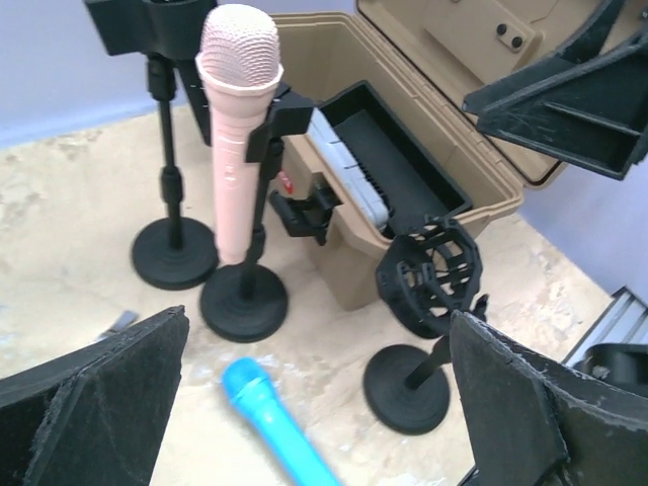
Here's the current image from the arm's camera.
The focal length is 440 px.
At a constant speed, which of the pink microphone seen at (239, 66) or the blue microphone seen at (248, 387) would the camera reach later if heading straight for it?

The blue microphone.

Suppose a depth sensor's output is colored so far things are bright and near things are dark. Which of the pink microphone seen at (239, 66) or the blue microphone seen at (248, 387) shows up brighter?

The blue microphone.

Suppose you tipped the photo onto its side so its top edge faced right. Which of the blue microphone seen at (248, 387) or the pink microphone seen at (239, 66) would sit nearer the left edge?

The blue microphone.

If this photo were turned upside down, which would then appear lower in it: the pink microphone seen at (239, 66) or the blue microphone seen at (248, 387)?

The pink microphone.

